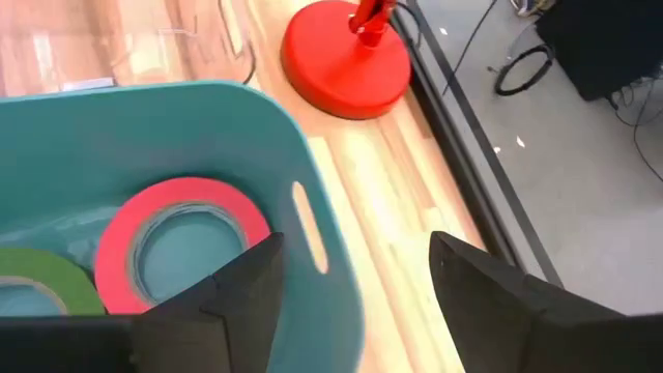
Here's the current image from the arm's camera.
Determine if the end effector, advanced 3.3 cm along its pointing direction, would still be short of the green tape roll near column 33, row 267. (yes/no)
yes
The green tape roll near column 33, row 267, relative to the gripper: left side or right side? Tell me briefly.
The green tape roll near column 33, row 267 is positioned to the gripper's left.
